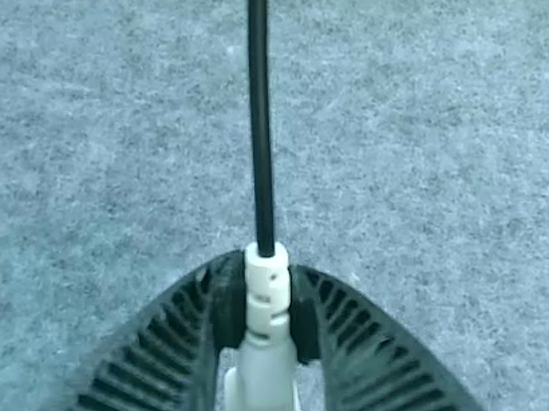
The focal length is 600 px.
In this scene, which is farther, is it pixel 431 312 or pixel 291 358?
pixel 431 312

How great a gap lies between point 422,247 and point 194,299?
0.100 meters

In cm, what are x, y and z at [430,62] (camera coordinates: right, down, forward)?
(5.8, -5.3, 21.9)

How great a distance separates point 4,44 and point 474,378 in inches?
7.40

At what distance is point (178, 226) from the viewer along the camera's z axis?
190 millimetres

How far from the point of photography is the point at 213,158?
19.9 centimetres

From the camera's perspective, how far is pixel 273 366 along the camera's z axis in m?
0.121

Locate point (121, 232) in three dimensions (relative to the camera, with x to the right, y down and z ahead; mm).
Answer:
(-47, 8, 189)

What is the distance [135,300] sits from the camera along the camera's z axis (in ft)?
0.595

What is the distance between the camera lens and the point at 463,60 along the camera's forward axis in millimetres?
221

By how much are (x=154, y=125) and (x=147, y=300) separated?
0.059 metres

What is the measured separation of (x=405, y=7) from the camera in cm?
22.8

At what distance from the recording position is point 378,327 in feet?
0.340

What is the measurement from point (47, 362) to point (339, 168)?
0.104 m

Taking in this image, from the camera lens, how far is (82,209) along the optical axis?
19.1 cm

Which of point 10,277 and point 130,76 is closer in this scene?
point 10,277

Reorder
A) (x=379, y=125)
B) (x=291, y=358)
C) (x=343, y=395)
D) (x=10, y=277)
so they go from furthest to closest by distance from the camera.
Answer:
(x=379, y=125) → (x=10, y=277) → (x=291, y=358) → (x=343, y=395)

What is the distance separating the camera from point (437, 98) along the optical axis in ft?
0.699

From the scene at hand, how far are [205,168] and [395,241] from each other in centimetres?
6.6

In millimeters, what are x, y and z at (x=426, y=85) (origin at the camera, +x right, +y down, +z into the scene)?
(55, -44, 215)

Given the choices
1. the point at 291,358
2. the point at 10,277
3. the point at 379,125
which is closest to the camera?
the point at 291,358

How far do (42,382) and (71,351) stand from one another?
0.034ft

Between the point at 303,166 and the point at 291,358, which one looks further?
the point at 303,166
